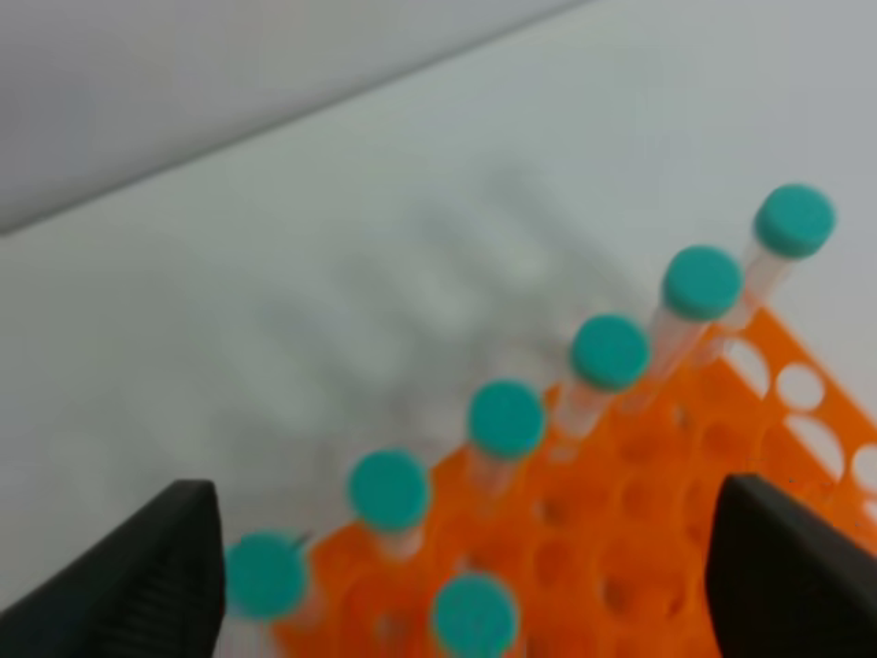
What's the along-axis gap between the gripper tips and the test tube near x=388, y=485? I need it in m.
0.082 metres

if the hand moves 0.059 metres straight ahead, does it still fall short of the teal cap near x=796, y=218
Yes

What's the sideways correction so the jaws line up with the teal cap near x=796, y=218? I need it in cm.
Right: 10.4 centimetres

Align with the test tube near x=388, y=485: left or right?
Left

